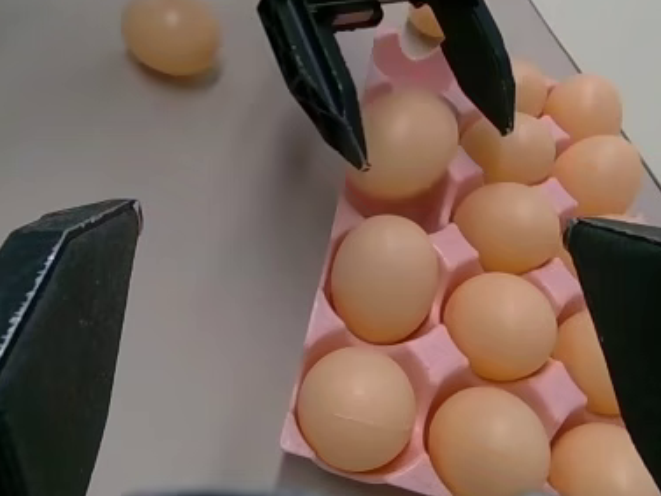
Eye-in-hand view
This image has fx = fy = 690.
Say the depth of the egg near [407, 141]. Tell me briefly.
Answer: Estimated at 27.4 cm.
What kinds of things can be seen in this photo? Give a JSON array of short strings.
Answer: ["eggs", "egg tray", "gripper fingers", "table surface"]
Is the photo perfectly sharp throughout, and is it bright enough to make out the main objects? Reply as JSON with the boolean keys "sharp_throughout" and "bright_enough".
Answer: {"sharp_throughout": false, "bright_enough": true}
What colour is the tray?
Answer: The tray is pink.
